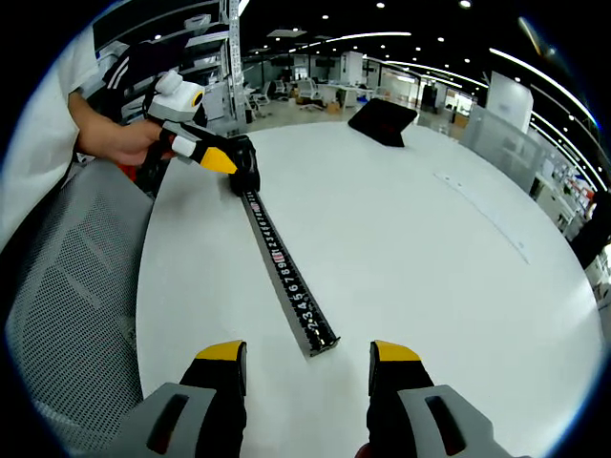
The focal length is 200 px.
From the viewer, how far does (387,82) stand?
3.73 m

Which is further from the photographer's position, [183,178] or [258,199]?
[183,178]

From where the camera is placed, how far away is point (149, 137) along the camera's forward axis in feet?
0.62

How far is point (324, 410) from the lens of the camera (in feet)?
0.39

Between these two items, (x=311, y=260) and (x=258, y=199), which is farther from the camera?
(x=258, y=199)

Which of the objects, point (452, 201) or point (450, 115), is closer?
point (452, 201)

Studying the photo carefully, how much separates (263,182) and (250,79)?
17.817 feet

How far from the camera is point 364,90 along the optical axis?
11.083 feet

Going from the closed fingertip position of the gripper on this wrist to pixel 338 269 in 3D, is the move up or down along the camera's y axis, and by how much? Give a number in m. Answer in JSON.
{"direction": "up", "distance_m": 0.033}

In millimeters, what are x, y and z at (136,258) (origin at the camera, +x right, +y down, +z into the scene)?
(-266, 25, 228)

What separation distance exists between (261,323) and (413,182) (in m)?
0.36

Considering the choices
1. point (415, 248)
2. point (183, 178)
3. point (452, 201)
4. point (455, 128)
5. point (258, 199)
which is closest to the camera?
point (415, 248)

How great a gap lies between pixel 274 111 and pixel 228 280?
434.9 centimetres

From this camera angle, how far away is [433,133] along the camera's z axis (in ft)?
2.39

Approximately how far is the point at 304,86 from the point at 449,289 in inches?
188.27

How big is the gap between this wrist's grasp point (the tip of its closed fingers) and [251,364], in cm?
6.7

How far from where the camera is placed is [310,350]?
14.3cm

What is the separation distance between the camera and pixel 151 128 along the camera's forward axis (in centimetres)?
18.3

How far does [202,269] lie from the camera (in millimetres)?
206

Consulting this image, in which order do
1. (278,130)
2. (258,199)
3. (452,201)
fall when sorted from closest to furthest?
(258,199)
(452,201)
(278,130)

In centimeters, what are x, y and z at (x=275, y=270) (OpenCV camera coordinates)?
(-3.4, 3.0, 20.8)

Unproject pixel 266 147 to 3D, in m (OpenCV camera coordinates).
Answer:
(-0.099, -0.228, 0.442)

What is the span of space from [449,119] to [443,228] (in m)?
5.87

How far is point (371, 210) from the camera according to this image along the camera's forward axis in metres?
0.28

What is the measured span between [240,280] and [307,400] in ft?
0.44

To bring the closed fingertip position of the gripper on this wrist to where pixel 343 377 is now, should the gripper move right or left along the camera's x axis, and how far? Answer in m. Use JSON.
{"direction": "right", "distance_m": 0.025}

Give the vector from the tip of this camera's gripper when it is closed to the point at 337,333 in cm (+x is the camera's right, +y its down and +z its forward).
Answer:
(2.2, 1.9, 3.8)
